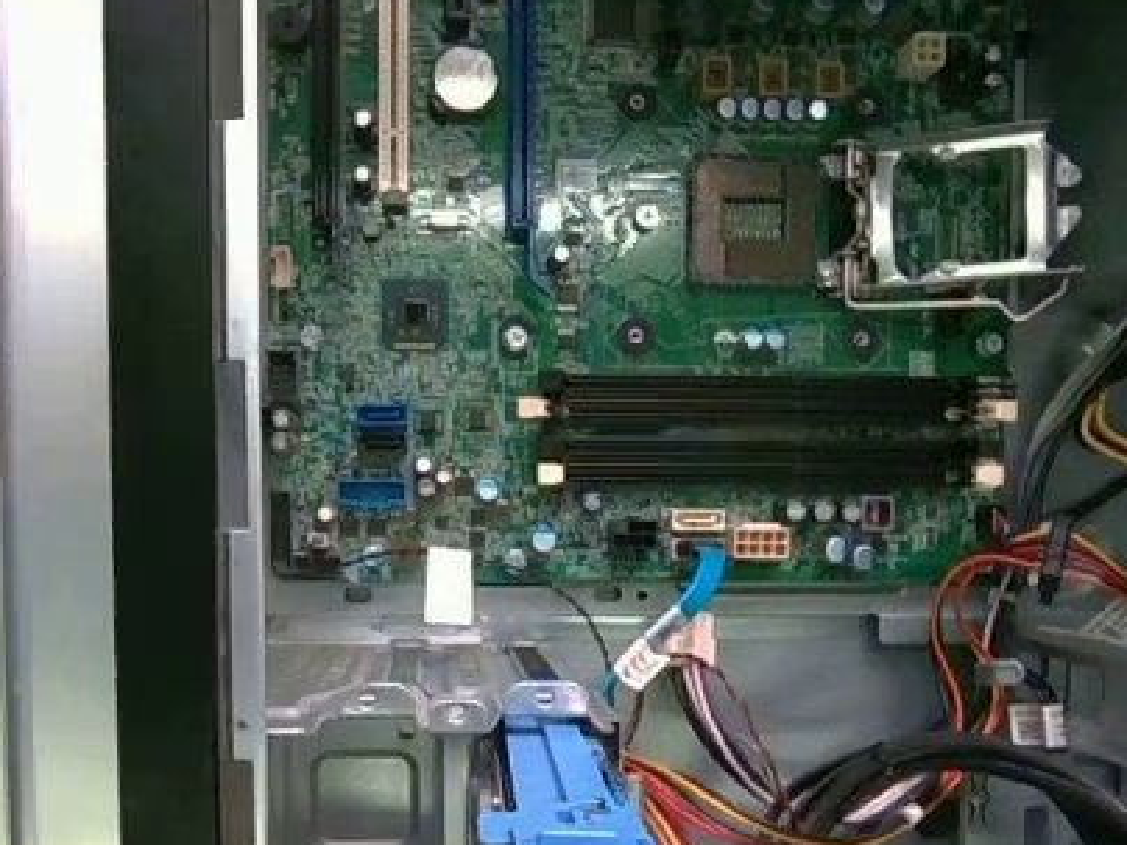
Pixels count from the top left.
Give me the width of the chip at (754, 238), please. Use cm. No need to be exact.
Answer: 4 cm.
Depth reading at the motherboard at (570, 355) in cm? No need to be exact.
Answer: 36 cm.
